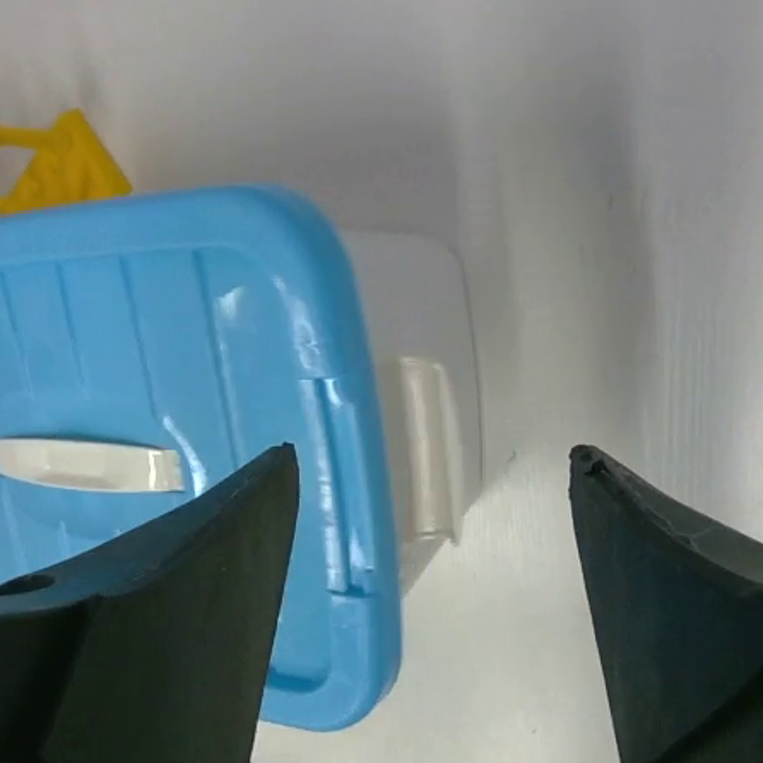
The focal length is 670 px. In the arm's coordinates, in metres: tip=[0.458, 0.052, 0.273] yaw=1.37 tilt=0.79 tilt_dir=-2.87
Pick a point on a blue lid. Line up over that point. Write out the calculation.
Blue lid: at (189, 322)
Going straight down, the gripper lands at: (623, 328)
Error right in the picture ≈ -0.145 m
Error up in the picture ≈ 0.015 m
Picture right, in the arm's axes = (cos(yaw), sin(yaw)) = (cos(1.37), sin(1.37)) = (0.199, 0.980)
Picture up, in the arm's axes = (-sin(yaw), cos(yaw)) = (-0.980, 0.199)
Move = error right × picture right + error up × picture up = -0.145 × (0.199, 0.980) + 0.015 × (-0.980, 0.199) = (-0.044, -0.139) m
New position = tip + move = (0.458, 0.052) + (-0.044, -0.139) = (0.414, -0.087) m
Length of the move = √((-0.044)² + (-0.139)²) = 0.146 m
Lined up before the move (within 0.02 m)? 0.146 ≥ 0.02, so no
